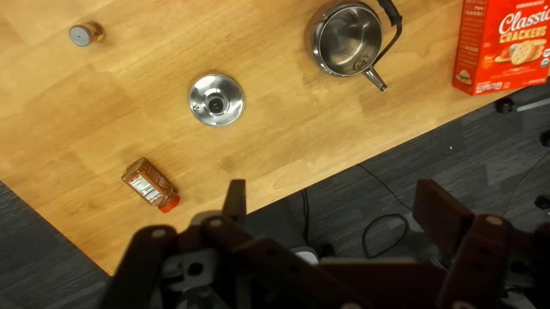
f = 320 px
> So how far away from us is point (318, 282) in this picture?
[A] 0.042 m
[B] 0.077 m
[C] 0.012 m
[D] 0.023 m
B
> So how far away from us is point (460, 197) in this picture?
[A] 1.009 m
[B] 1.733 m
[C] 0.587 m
B
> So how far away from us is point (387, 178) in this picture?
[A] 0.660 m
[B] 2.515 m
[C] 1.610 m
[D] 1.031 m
C
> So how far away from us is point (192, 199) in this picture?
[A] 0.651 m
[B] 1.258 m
A
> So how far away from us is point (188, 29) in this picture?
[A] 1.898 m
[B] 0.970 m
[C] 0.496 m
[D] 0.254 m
C
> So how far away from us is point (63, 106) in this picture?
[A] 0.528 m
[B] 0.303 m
A
